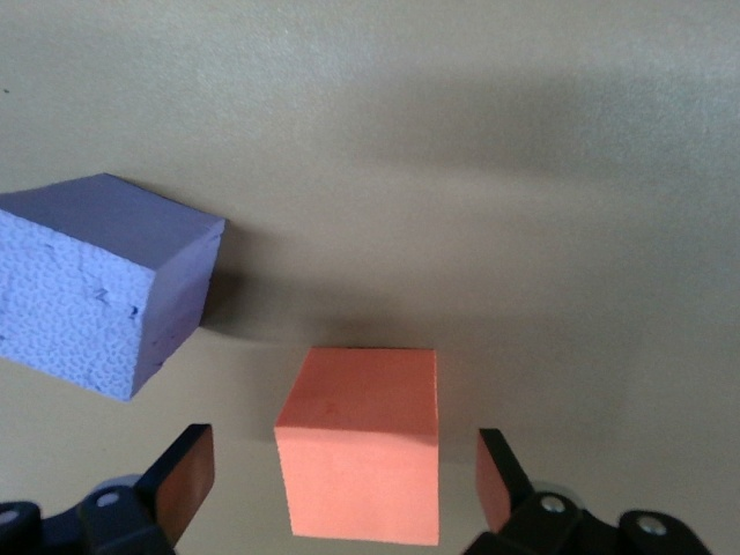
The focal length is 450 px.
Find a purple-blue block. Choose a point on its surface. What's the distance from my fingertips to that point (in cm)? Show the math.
Where the fingertips would meet: pixel (345, 451), depth ≈ 16.4 cm
Purple-blue block: pixel (106, 260), depth ≈ 14.3 cm
Forward = object depth − fingertip depth = 14.3 − 16.4 = -2.1 cm
Right of the fingertips ≈ -7.5 cm
Down from the fingertips ≈ -6.9 cm
Total distance = √(forward² + right² + down²) = √((-2.1)² + (-7.5)² + (-6.9)²) = 10.4 cm
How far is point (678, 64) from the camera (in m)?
0.160
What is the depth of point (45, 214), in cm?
14.8
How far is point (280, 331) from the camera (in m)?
0.218
